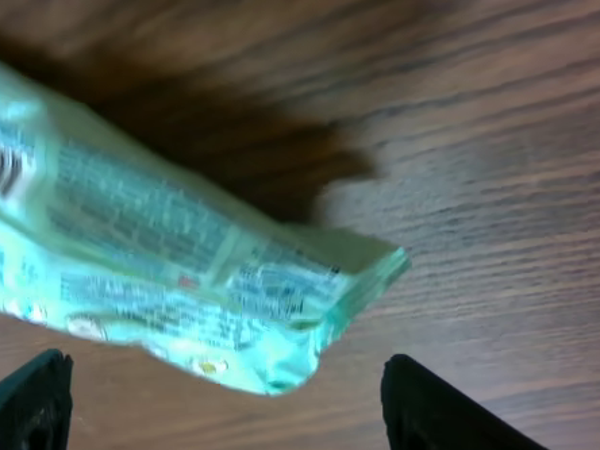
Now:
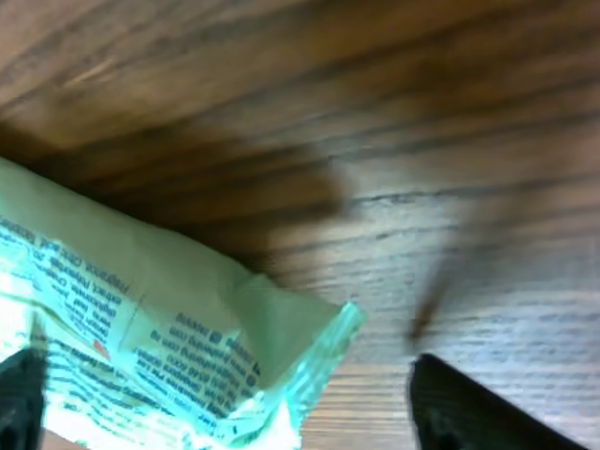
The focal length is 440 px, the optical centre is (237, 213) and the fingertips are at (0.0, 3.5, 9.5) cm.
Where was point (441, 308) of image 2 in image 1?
[424, 204]
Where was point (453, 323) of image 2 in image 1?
[433, 216]
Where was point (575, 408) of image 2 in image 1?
[522, 280]
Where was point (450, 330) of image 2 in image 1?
[432, 222]
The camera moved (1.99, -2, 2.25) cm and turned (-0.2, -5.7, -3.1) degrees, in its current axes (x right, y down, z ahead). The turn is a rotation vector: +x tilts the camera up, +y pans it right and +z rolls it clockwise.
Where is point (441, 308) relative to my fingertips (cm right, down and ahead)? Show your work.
In image 1: (424, 204)
Lens distortion: small
Without the rotation = (424, 204) rotated by (0.2, 5.7, 3.1) degrees = (478, 214)
Disparity in y = 214 - 308 = -94 px
Pixels from centre = 214 - 213 = 1 px
Depth = (focal length * move down - pixels from centre * move ahead) / disparity = (440 * (-2) - 1 * 2.25) / (-94) = (-880 - 2.25) / (-94) = -882.25 / (-94) = 9.4 cm
Right of the camera = (x - centre x) * depth / focal length = (441 - 237) * 9.4 / 440 = 4.4 cm
Down from the camera = (y - centre y) * depth / focal length = (308 - 213) * 9.4 / 440 = 2.0 cm
From the fingertips = (right, down, depth) - fingertips = (4.4, 2.0, 9.4) - (0.0, 3.5, 9.5) = (4.4, -1.5, -0.1) cm
If I closed now, would that point be between the fingertips? maybe
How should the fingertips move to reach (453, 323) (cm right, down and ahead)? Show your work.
In image 1: (433, 216)
Lens distortion: small
Without the rotation = (433, 216) rotated by (0.2, 5.7, 3.1) degrees = (488, 227)
Disparity in y = 227 - 323 = -96 px
Pixels from centre = 227 - 213 = 14 px
Depth = (focal length * move down - pixels from centre * move ahead) / disparity = (440 * (-2) - 14 * 2.25) / (-96) = (-880 - 31.5) / (-96) = -911.5 / (-96) = 9.5 cm
Right of the camera = (x - centre x) * depth / focal length = (453 - 237) * 9.5 / 440 = 4.7 cm
Down from the camera = (y - centre y) * depth / focal length = (323 - 213) * 9.5 / 440 = 2.4 cm
From the fingertips = (right, down, depth) - fingertips = (4.7, 2.4, 9.5) - (0.0, 3.5, 9.5) = (4.7, -1.1, 0.0) cm
If I closed now, would that point be between the fingertips? maybe
